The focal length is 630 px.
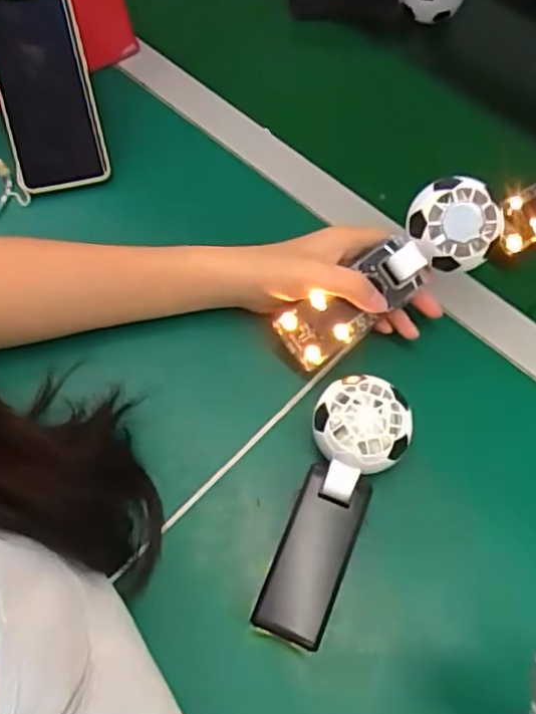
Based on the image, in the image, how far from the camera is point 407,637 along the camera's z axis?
397mm

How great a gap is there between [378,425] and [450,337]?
0.399 ft

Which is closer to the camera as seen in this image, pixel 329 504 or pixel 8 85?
pixel 329 504

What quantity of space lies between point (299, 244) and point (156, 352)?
0.14 metres

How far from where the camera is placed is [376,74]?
0.75 m

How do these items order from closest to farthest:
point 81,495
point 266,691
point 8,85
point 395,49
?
point 81,495, point 266,691, point 8,85, point 395,49

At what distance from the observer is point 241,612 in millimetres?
395

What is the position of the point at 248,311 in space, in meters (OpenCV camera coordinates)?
(-0.015, -0.034, 0.484)

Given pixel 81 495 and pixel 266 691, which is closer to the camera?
pixel 81 495

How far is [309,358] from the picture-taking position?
0.45 m

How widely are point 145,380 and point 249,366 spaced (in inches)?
3.21

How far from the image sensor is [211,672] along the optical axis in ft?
1.24

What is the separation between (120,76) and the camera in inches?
23.95

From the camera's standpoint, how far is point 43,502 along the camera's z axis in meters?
0.29

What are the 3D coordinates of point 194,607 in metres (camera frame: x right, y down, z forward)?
(-0.047, 0.157, 0.397)

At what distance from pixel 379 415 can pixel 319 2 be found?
0.48 metres

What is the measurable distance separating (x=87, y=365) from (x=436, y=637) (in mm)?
309

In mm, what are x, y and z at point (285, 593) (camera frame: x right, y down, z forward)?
(10, 137, 366)

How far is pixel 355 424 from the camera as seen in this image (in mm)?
399

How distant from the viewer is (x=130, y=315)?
47.8 cm

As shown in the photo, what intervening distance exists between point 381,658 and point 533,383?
0.727 feet

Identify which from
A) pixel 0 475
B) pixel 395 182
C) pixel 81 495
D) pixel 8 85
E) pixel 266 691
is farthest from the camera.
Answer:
pixel 395 182
